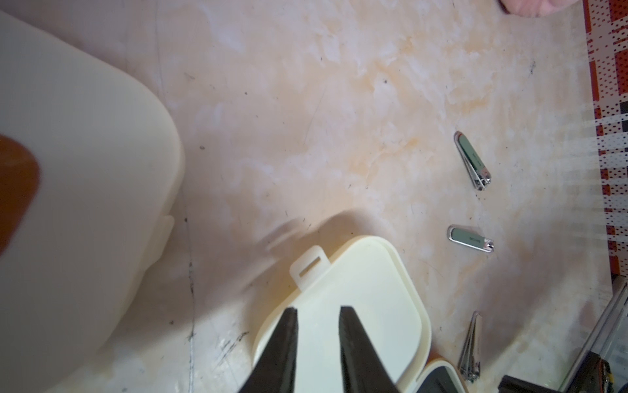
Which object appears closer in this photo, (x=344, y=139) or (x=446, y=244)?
(x=344, y=139)

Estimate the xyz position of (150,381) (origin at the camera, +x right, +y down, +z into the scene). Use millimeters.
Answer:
(-75, 79, 99)

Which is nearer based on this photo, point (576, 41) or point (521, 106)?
point (521, 106)

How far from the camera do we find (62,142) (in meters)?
0.068

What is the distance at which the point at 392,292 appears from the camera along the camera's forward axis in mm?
158

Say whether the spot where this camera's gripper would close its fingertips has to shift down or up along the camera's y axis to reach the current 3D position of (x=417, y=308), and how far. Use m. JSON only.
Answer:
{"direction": "down", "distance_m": 0.030}

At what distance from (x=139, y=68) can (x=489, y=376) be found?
14.00 inches

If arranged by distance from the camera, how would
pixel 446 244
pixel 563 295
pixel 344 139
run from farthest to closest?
pixel 563 295
pixel 446 244
pixel 344 139

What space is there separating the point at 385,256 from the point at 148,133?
0.145 m

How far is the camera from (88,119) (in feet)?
0.231

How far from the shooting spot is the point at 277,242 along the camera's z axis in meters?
0.125

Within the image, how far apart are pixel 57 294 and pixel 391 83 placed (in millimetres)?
197

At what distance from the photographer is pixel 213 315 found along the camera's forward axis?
0.364 ft

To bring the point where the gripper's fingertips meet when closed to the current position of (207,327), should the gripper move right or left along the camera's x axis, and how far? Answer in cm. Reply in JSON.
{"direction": "left", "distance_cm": 5.4}

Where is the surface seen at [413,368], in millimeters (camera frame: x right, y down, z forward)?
(67, 113, 152)

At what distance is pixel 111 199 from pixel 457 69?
25.5 centimetres

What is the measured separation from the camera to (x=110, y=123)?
0.239 ft

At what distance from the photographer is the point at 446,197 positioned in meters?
0.190

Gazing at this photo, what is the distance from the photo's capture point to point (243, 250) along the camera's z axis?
117mm

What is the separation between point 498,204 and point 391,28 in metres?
0.192

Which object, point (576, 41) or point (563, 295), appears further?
point (576, 41)

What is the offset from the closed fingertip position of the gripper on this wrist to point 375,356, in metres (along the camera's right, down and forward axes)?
(0.018, -0.004, -0.029)

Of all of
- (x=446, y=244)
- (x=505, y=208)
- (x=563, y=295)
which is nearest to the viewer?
(x=446, y=244)

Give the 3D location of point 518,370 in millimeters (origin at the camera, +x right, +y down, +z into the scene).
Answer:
(224, 182, 243)

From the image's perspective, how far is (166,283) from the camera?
102mm

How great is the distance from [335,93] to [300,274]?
10.8 cm

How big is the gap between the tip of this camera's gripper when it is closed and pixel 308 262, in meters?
0.036
